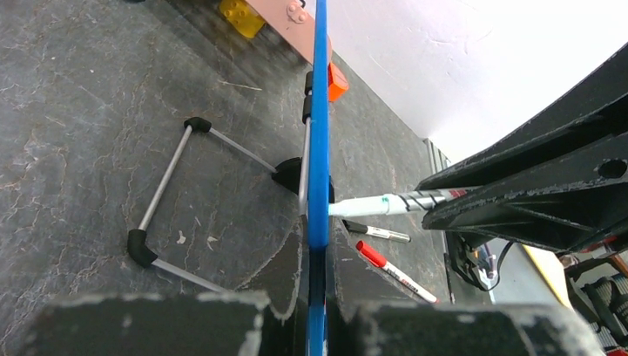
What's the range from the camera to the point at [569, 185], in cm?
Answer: 15.3
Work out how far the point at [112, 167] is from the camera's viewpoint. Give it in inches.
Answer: 10.5
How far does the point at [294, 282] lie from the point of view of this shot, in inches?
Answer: 3.3
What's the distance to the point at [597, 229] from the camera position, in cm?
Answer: 17.3
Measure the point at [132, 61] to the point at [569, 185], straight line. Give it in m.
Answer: 0.346
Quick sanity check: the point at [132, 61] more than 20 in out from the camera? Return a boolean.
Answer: false
